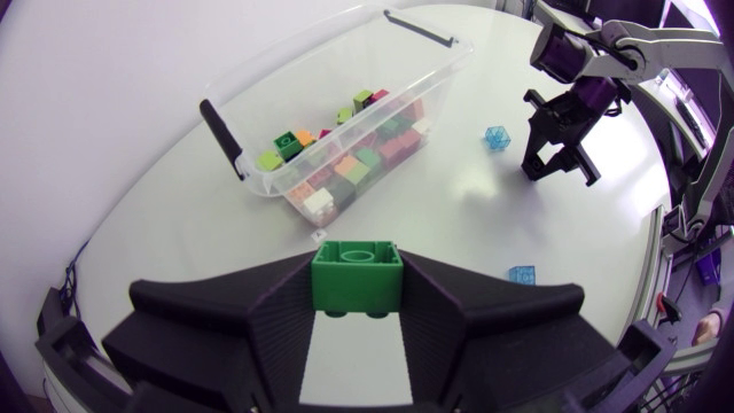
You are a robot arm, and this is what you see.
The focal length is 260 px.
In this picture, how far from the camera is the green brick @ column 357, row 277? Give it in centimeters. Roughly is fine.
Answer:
9
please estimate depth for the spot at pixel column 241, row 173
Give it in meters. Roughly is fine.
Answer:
0.19
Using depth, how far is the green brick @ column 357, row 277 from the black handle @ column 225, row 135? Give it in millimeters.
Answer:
173
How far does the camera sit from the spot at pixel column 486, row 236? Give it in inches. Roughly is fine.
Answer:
13
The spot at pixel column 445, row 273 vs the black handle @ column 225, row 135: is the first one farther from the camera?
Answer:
No
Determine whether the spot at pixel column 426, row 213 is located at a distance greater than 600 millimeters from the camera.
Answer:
No
